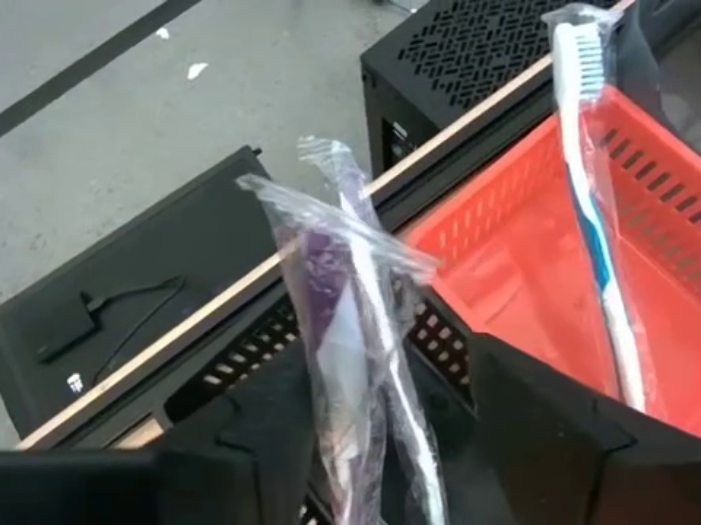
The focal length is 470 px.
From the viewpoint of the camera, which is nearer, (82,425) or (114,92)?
(82,425)

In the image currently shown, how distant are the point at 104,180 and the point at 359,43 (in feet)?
2.540

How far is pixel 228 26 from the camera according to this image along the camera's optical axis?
4.374 ft

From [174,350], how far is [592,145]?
0.618ft

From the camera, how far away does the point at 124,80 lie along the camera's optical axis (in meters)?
1.324

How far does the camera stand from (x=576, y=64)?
18.1 cm

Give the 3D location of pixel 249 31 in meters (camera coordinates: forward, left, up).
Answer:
(1.321, 0.284, 0.648)

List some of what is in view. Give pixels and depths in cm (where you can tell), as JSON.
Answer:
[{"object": "wrapped purple toothbrush", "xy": [346, 315]}, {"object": "blue toothbrush", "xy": [593, 219], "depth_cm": 18.7}]

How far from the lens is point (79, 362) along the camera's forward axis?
0.607 meters

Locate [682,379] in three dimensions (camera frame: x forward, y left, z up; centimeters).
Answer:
(21.3, -15.1, -5.3)

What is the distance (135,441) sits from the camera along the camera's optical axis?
21.7cm

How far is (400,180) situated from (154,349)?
0.439 ft

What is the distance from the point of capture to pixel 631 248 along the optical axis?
8.98 inches

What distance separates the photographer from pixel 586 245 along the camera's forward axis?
0.192m

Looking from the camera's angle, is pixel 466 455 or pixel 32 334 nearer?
pixel 466 455

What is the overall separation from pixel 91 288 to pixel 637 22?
65.7 centimetres

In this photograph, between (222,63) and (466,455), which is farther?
(222,63)

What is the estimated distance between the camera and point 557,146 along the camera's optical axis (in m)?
0.203
